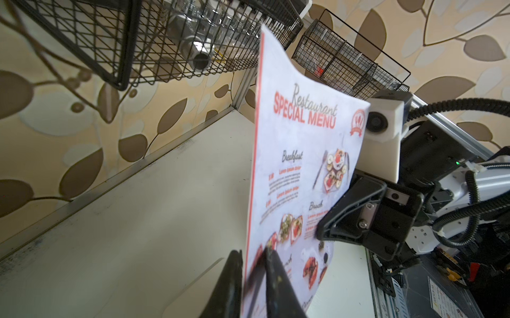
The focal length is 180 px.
1. What left/right and up/down correction puts the menu located at column 310, row 119 dead ahead of the jaws? Answer in a sentence.
Aiming the tool tip at the menu located at column 310, row 119 without moving forward requires 3.3 cm to the right and 6.1 cm up.
2. Moving forward 1.7 cm along where it's aimed, does the hand stay short of the menu located at column 310, row 119?
Yep.
